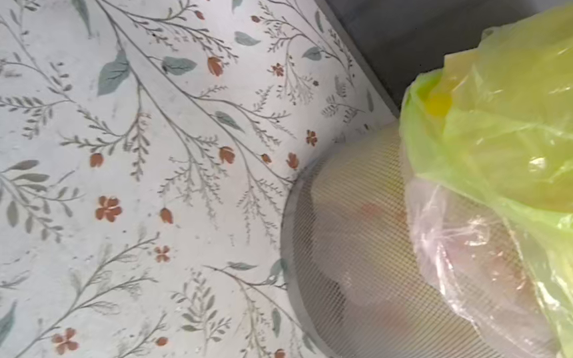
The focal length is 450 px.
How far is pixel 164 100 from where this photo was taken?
369 millimetres

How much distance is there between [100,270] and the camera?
310 mm

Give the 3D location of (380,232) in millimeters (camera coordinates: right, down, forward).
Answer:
(70, 37, 320)

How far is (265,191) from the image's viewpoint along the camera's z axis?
413 mm

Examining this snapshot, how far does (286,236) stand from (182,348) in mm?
119

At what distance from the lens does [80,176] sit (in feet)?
1.041

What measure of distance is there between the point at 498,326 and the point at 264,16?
1.151 ft

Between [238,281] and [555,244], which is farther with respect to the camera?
[238,281]

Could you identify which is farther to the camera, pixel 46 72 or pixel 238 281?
pixel 238 281

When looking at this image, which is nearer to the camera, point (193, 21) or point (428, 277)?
point (428, 277)

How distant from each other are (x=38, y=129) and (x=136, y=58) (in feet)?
0.286

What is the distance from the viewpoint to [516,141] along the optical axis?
0.210 m

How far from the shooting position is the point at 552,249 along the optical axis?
0.643 feet

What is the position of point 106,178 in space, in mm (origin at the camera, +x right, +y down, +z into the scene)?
(-115, 1, 327)

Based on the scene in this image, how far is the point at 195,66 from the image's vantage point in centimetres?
39.6

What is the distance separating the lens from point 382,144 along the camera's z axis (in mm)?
345

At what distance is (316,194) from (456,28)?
0.288m

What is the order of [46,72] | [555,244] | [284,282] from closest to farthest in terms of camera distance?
[555,244]
[46,72]
[284,282]

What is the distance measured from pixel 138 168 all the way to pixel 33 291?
0.096 metres

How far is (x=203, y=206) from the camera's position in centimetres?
36.9

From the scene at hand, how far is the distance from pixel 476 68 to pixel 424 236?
0.317ft

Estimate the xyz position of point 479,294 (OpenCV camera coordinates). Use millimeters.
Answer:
(113, 63, 243)

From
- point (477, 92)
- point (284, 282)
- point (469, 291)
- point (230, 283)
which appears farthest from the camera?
point (284, 282)
